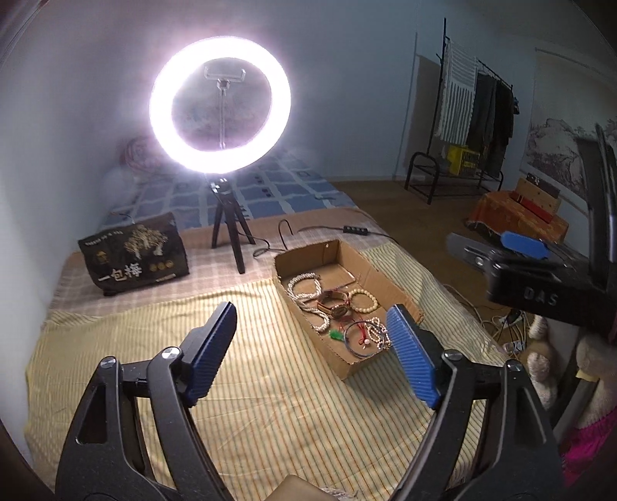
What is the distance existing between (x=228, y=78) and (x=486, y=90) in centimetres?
238.1

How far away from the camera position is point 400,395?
28.8cm

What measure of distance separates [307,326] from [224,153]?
340mm

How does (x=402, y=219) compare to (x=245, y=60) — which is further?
(x=402, y=219)

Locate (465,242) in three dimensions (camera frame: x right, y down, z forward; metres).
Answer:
(0.105, 0.000, 0.136)

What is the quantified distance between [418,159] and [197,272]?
2187 mm

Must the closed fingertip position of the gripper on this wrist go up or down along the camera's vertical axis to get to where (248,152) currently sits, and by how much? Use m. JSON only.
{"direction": "up", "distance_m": 0.208}

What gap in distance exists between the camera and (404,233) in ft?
4.49

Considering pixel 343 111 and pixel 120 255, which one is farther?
pixel 343 111

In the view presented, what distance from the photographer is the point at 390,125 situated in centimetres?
188.8

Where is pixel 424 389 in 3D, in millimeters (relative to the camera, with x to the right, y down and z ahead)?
(44, 56, 70)

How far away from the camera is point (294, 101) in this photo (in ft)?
4.92

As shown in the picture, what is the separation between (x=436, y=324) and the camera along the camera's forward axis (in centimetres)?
40.9

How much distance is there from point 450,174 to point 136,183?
239.8cm

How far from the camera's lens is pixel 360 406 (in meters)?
0.28

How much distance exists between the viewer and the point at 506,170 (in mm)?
2208

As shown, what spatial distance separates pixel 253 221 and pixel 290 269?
0.868ft

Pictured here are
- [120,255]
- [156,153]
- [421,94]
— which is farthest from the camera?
[421,94]

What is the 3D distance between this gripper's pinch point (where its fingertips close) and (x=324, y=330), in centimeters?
28.3

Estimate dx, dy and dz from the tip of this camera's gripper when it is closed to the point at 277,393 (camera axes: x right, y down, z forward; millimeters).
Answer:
(-44, 181, 161)

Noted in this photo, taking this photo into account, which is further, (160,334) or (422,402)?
(160,334)

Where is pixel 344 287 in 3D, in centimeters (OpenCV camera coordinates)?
(7.2, 9.0, 47.9)

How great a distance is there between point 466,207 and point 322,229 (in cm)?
188.0

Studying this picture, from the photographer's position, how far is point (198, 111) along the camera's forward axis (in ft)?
1.12

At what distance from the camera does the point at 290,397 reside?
288 millimetres

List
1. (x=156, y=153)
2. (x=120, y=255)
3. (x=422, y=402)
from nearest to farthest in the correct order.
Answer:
(x=422, y=402), (x=120, y=255), (x=156, y=153)

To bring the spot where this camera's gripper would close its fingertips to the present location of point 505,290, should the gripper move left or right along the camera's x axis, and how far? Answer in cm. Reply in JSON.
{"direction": "right", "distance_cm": 9.8}
